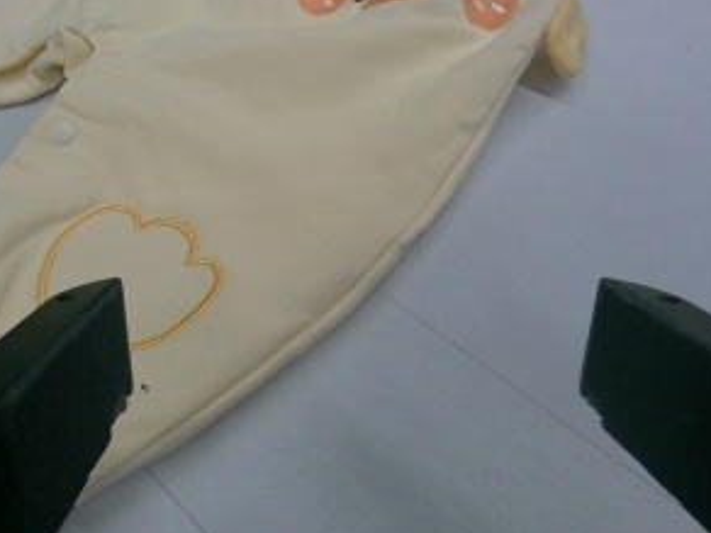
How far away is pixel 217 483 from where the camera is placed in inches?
5.89

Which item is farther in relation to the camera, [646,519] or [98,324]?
[646,519]

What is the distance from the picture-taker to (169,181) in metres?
0.192

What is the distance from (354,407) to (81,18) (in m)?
0.216

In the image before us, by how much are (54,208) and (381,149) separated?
0.122m

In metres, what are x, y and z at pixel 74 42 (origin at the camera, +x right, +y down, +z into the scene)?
(-0.124, -0.099, 0.222)

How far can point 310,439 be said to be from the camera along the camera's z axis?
15.9cm

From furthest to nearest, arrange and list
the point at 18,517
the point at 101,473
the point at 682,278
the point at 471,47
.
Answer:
1. the point at 471,47
2. the point at 682,278
3. the point at 101,473
4. the point at 18,517

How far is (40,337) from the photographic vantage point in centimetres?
7.0

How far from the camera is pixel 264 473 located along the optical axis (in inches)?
6.00

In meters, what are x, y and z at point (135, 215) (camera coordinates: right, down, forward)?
(-0.079, -0.018, 0.183)

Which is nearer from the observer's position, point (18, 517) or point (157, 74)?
point (18, 517)

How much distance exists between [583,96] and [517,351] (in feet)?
0.459

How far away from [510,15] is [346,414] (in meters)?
0.189

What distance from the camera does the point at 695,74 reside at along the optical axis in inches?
10.52

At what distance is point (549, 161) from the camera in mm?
230

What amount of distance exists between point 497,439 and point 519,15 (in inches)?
7.16

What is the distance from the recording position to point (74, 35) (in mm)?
223

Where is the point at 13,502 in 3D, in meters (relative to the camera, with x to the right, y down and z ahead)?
(-0.041, 0.029, 0.059)

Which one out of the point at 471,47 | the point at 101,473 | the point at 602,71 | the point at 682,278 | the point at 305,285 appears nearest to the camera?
the point at 101,473

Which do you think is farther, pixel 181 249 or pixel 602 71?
pixel 602 71

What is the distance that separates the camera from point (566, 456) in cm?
16.2

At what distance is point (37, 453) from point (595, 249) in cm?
19.5
